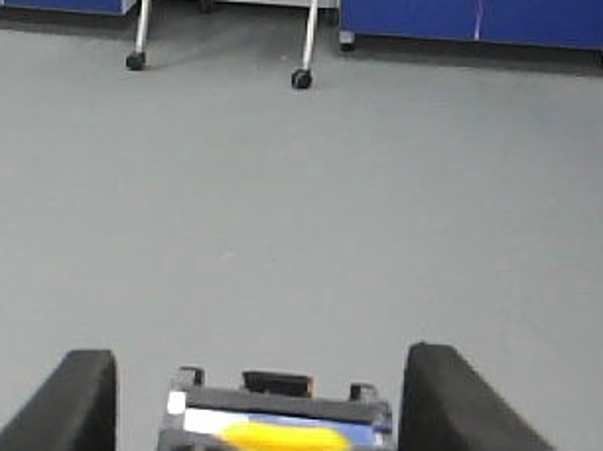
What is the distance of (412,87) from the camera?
2.659 m

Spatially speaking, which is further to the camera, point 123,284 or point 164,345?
point 123,284

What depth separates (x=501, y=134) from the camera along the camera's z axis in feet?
7.961

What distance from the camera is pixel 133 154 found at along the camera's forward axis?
230.1 centimetres

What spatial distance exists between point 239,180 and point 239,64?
687mm

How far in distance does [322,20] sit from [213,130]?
865 mm

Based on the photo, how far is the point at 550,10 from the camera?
8.832 feet

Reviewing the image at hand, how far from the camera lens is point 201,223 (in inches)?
80.81

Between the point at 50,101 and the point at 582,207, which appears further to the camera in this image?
the point at 50,101

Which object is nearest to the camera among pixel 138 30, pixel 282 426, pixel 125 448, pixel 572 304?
pixel 282 426

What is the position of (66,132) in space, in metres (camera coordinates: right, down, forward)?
(-0.584, -0.229, 2.395)

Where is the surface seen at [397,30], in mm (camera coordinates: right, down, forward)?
(273, -560, 2795)

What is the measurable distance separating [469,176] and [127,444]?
108.5 centimetres

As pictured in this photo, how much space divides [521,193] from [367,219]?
0.367 meters

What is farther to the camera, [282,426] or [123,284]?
[123,284]

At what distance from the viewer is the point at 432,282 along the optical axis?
6.196ft

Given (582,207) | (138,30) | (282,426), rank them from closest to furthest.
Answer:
(282,426), (582,207), (138,30)

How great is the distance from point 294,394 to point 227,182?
6.817 ft

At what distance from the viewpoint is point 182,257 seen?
76.52 inches

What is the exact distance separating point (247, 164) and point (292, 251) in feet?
1.246

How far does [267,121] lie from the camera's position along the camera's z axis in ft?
8.135

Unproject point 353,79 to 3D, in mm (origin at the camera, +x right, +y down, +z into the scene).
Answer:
(145, -405, 2705)

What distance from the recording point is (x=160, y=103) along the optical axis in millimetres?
2549
